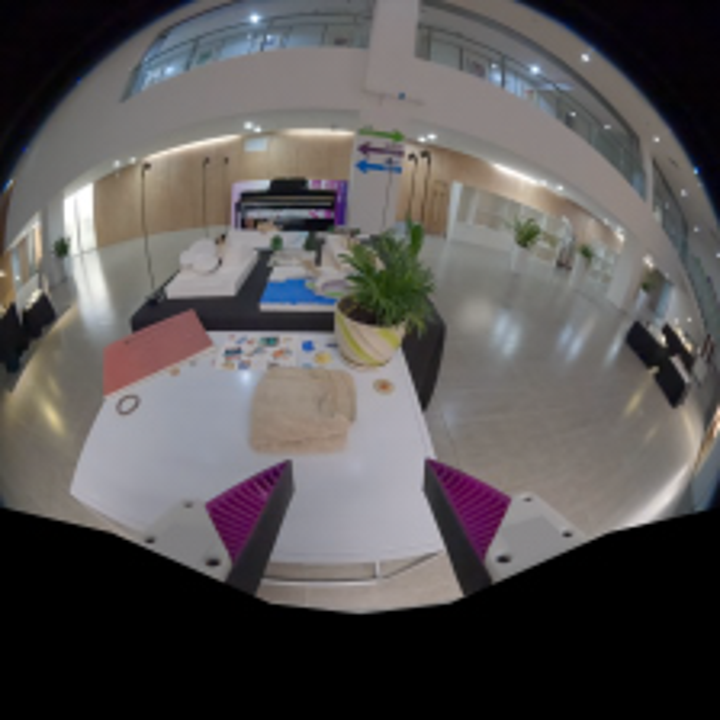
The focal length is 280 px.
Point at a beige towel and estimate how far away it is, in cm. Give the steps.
Location: (297, 409)
Opposite edges: (252, 409), (355, 409)
Apparent span = 355 - 252 = 103 px
Real span ~ 21.7 cm
Distance = focal length * real span / apparent span = 280 * 21.7 / 103 = 59.0 cm
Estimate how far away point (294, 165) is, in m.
4.408
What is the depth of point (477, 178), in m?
4.853
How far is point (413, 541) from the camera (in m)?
0.391
